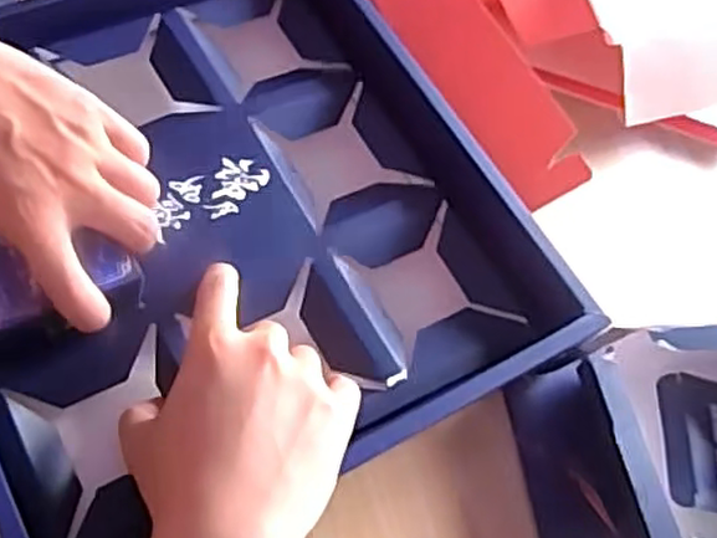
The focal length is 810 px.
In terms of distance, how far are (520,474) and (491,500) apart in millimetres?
26

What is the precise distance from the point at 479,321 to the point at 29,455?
26.3 cm

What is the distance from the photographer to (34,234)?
36.8 centimetres

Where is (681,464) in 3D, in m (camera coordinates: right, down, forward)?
(0.175, 0.109, 0.494)

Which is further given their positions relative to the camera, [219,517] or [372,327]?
[372,327]

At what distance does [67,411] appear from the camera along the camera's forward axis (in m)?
0.413

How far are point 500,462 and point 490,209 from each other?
0.488 feet

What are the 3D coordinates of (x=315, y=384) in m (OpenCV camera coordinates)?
(-0.022, 0.053, 0.374)

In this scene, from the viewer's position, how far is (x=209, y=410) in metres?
0.350

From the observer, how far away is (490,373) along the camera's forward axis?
442 mm

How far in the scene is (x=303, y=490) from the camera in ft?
1.124

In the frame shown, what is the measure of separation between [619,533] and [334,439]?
0.650ft

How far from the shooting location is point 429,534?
1.458 ft

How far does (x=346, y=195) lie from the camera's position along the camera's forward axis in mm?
506

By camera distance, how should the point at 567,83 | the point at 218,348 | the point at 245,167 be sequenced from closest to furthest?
the point at 218,348
the point at 245,167
the point at 567,83

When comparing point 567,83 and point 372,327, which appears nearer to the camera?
point 372,327

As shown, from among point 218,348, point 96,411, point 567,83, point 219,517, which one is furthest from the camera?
point 567,83

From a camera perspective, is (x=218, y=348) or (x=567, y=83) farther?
(x=567, y=83)

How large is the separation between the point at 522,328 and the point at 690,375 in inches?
4.49

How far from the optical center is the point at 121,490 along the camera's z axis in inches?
15.22

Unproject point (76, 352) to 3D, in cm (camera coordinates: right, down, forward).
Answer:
(-14.9, 4.4, 40.6)

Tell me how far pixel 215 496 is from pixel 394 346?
161 millimetres

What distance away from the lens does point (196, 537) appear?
12.63 inches
